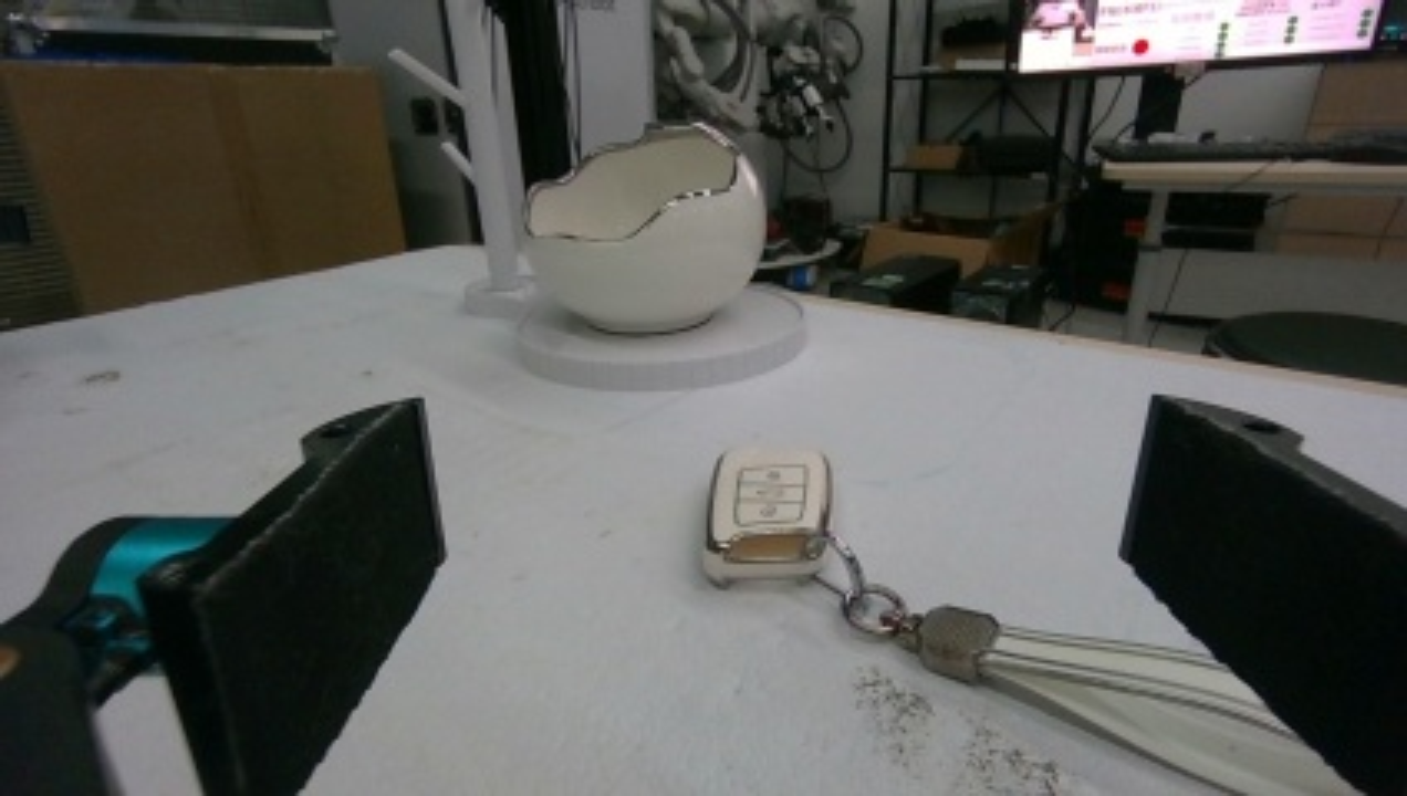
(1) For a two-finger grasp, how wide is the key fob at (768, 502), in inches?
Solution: My estimate is 1.4 in.
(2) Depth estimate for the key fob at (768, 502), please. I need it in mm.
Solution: 224 mm from the camera.
